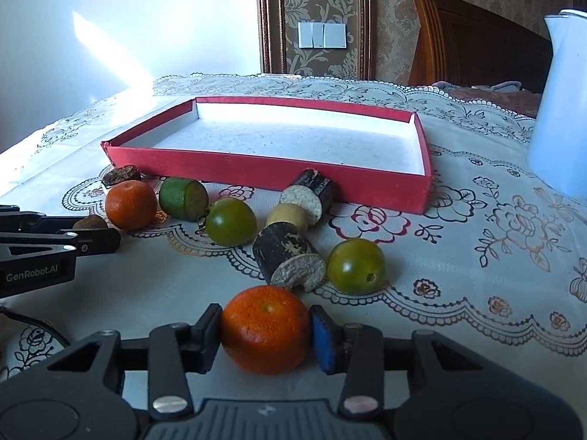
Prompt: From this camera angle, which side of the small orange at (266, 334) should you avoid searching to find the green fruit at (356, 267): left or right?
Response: Left

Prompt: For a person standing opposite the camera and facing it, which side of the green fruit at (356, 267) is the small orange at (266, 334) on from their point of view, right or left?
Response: Right

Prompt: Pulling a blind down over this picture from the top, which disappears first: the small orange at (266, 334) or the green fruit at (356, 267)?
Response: The green fruit

